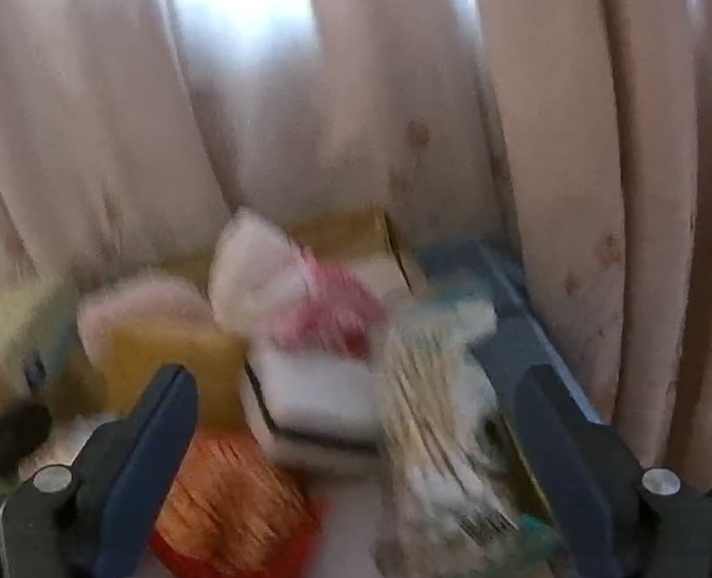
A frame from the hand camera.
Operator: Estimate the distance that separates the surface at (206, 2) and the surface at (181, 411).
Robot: 301mm.
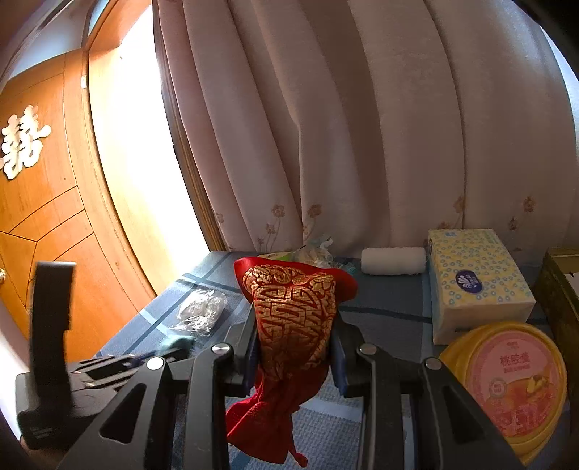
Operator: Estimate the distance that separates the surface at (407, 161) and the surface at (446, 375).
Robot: 212mm.
